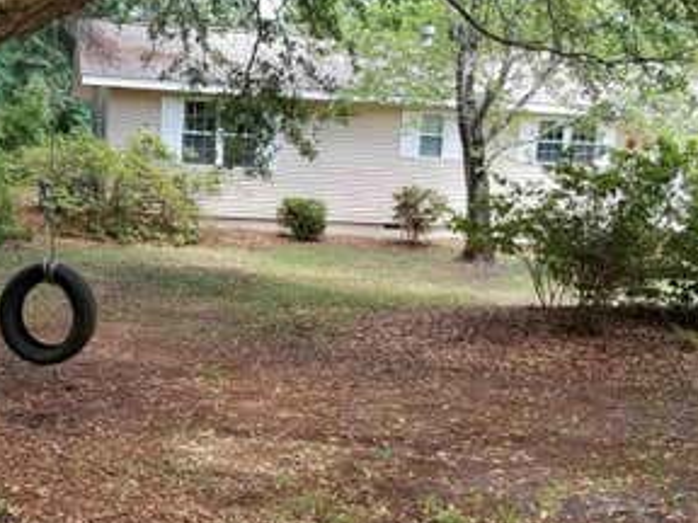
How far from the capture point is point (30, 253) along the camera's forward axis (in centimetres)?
1311

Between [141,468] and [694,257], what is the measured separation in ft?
19.1

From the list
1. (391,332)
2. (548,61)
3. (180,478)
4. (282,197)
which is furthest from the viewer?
(282,197)

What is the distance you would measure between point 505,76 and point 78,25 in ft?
31.2

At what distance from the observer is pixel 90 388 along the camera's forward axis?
605 centimetres

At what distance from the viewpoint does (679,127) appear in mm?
17752

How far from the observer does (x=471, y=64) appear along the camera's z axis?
15534mm

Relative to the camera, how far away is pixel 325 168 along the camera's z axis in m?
20.6

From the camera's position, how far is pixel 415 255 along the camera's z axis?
17.2 meters

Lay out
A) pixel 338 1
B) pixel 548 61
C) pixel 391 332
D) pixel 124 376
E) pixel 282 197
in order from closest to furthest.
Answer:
pixel 124 376
pixel 391 332
pixel 338 1
pixel 548 61
pixel 282 197

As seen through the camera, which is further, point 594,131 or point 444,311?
point 594,131

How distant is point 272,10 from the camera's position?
36.4ft

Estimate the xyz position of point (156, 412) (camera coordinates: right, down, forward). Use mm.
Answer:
(-1115, 876, 5568)

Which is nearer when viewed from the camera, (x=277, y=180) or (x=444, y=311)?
(x=444, y=311)

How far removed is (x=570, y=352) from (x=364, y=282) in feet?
16.1

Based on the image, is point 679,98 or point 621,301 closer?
point 621,301

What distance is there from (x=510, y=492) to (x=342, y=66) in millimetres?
16322

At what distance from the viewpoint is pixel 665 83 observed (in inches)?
394

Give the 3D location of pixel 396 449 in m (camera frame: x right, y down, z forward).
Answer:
(0.25, 0.99, 5.14)

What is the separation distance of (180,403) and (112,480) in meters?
1.60

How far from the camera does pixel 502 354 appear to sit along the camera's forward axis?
8.10 meters

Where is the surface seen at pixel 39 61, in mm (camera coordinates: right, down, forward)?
(-8239, -5328, 25571)

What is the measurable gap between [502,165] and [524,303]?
978 centimetres
